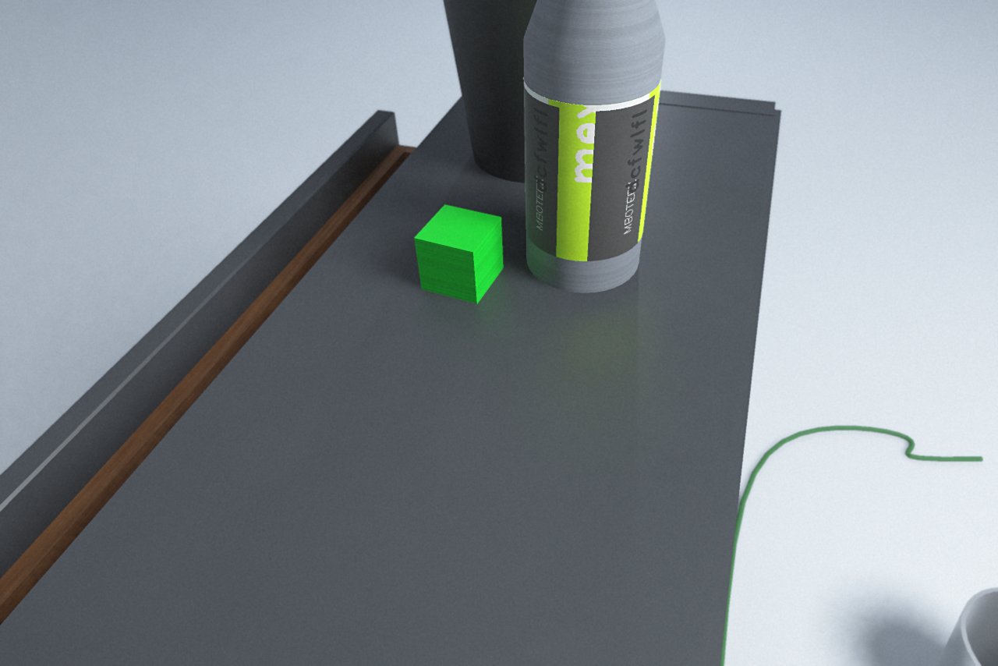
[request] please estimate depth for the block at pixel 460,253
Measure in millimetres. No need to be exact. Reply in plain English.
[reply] 253 mm or so.
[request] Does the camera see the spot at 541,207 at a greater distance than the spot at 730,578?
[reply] no
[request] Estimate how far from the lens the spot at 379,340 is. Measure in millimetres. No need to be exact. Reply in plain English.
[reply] 253 mm or so.
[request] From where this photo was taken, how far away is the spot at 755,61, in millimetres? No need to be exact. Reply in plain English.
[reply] 1463 mm or so.
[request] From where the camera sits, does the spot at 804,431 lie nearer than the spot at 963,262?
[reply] yes
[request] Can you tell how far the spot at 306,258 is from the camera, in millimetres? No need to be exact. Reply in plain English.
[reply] 361 mm.
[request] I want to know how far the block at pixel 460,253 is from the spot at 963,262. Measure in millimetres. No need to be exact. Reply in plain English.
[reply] About 945 mm, straight-line.
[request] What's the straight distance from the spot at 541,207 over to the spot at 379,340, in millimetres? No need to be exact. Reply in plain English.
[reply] I'd say 75 mm.
